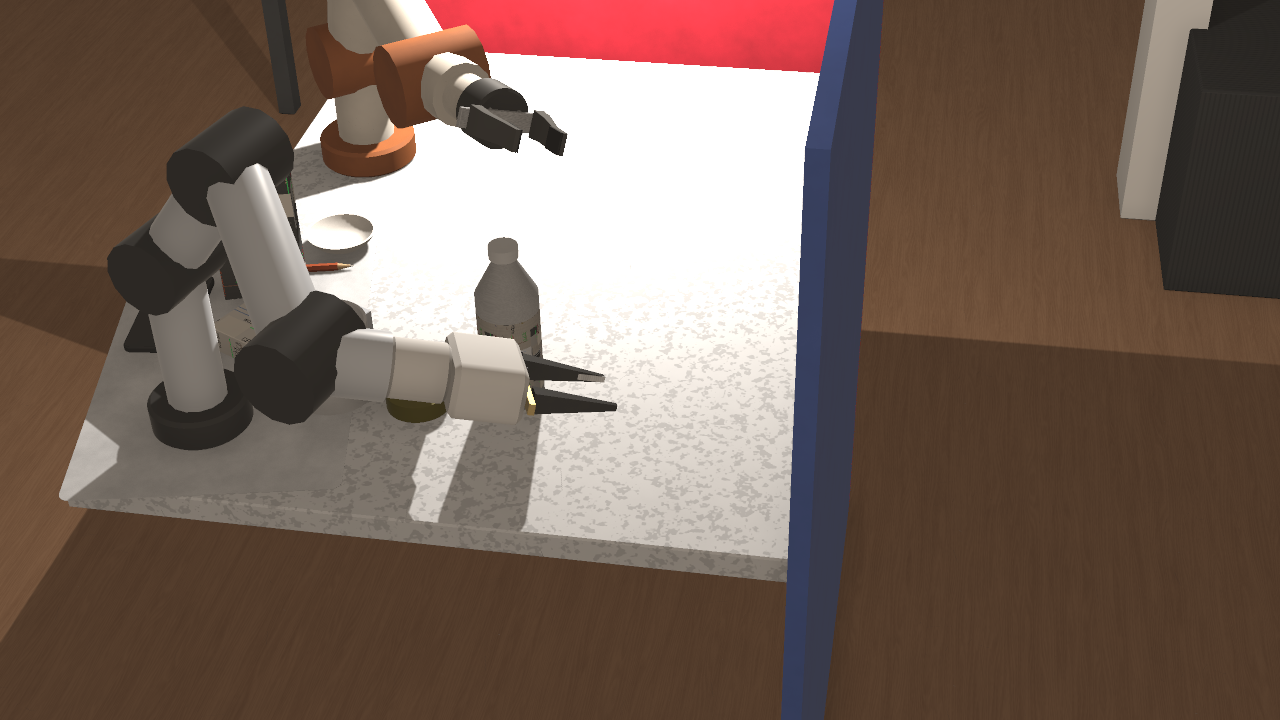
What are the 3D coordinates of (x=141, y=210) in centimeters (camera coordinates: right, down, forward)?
(-105.1, -31.5, 364.7)

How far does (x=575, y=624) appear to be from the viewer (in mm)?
2633

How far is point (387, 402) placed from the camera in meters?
1.780

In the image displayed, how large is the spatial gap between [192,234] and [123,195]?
2.235 m

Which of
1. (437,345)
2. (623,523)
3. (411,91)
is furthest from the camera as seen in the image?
(411,91)

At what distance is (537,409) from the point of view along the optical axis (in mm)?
1453

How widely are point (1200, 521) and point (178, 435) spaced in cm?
174.3

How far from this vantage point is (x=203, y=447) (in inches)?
68.37

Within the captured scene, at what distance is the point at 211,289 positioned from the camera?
6.474 feet

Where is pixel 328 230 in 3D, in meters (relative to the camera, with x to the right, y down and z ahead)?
(-0.372, -0.154, 2.063)

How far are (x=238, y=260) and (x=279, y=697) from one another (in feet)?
3.985

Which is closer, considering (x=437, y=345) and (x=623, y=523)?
(x=437, y=345)

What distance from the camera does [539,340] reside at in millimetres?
1759

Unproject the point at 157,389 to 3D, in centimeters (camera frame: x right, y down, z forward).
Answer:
(-49.3, 3.0, 176.8)

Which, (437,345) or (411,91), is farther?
(411,91)

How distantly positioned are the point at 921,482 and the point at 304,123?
178.9 centimetres

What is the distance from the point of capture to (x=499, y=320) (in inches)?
67.62

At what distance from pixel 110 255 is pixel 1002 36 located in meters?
3.032

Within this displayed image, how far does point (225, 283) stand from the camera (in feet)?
6.387

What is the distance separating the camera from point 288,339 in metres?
1.392

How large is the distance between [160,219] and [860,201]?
87.0 cm

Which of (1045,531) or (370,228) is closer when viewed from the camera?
(370,228)

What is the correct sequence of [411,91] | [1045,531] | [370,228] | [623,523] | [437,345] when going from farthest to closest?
1. [1045,531]
2. [370,228]
3. [411,91]
4. [623,523]
5. [437,345]
